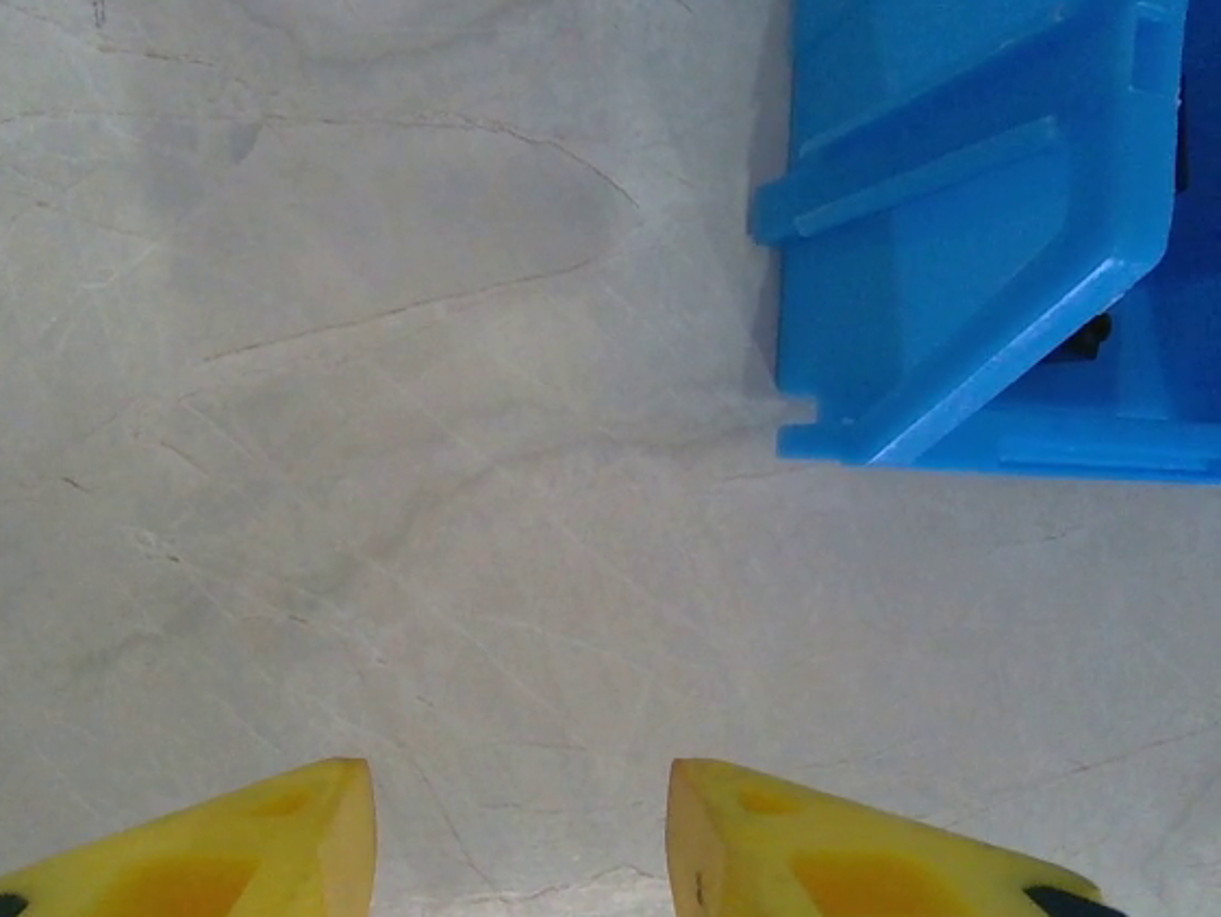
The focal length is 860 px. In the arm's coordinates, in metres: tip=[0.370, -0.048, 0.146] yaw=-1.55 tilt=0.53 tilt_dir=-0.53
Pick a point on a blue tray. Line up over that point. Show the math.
Blue tray: at (991, 218)
Spot straight below the gripper: (367, 621)
Offset right in the image ≈ 0.100 m
Offset up in the image ≈ 0.082 m
Image right, in the arm's axes = (cos(yaw), sin(yaw)) = (cos(-1.55), sin(-1.55)) = (0.021, -1.000)
Image up, in the arm's axes = (-sin(yaw), cos(yaw)) = (1.000, 0.021)
Move = offset right × image right + offset up × image up = 0.100 × (0.021, -1.000) + 0.082 × (1.000, 0.021) = (0.084, -0.098) m
Goal = tip + move = (0.370, -0.048) + (0.084, -0.098) = (0.454, -0.146) m
Length of the move = √(0.084² + (-0.098)²) = 0.129 m
Already lined up (within 0.02 m)? 0.129 ≥ 0.02, so no
